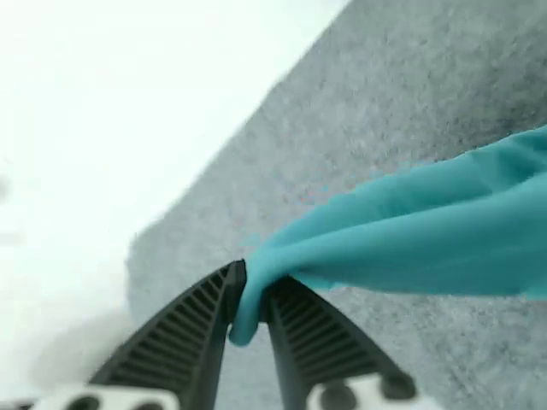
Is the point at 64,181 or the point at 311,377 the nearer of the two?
the point at 311,377

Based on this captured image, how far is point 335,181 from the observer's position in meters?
0.368

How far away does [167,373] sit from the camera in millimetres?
84

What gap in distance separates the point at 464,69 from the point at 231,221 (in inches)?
10.38

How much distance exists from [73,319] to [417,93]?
1.886ft

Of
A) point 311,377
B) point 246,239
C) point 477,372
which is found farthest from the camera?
point 246,239

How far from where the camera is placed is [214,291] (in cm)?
11.8

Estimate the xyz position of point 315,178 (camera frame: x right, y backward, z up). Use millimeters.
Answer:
(49, -380, 23)

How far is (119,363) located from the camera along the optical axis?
3.40 inches

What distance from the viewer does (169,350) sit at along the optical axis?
0.091 m

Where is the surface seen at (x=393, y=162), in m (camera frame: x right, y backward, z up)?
(0.111, -0.339, 0.033)

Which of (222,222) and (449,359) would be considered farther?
(222,222)

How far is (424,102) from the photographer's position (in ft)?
1.087

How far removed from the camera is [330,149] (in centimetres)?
37.6

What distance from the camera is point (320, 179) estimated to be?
37.7cm

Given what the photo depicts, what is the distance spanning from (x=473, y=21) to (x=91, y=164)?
18.76 inches

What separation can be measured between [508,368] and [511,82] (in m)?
0.209

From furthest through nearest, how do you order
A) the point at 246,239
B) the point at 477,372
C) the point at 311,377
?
the point at 246,239 > the point at 477,372 > the point at 311,377

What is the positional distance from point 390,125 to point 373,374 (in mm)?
297

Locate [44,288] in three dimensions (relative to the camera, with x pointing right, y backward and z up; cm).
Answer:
(-33.3, -58.9, -13.1)

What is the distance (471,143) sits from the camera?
1.004 ft

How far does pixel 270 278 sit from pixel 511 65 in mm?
285

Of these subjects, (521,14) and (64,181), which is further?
(64,181)
